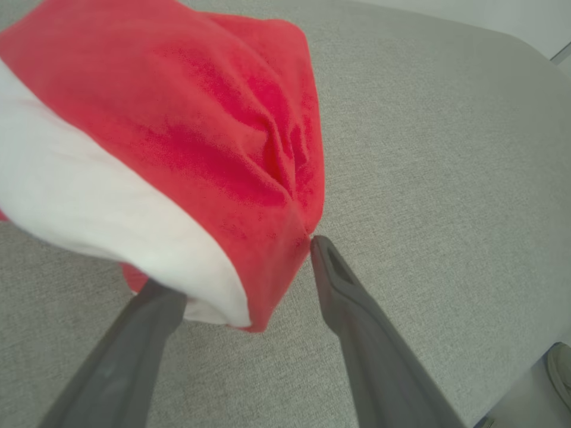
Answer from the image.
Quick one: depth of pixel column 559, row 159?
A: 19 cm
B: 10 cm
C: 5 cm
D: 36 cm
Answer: D
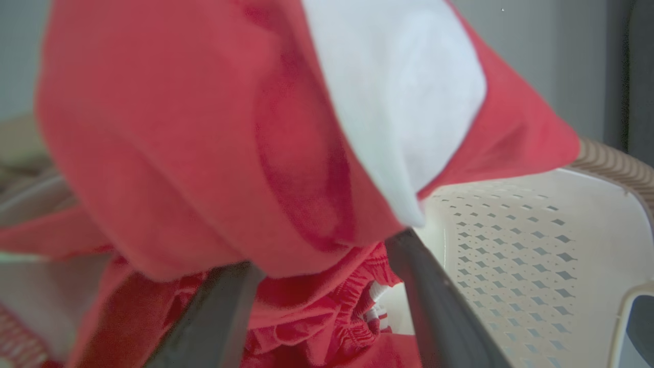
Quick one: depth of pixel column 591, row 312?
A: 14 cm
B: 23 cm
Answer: A
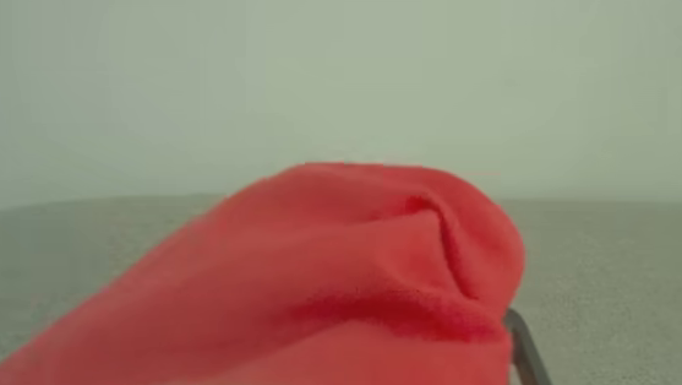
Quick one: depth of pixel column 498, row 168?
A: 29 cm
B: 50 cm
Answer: B
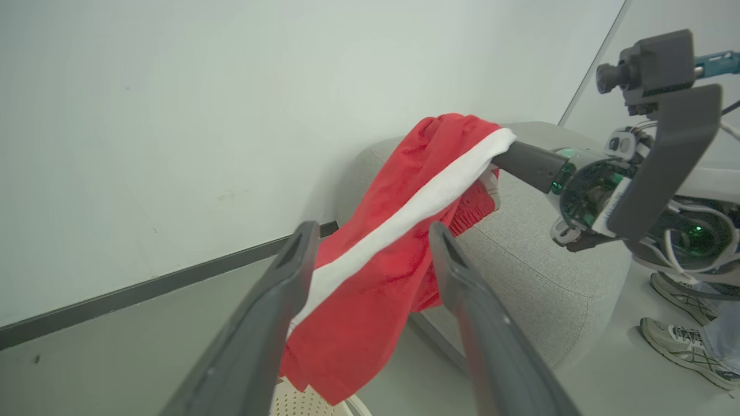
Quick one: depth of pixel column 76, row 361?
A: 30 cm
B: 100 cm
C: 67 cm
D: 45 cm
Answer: D
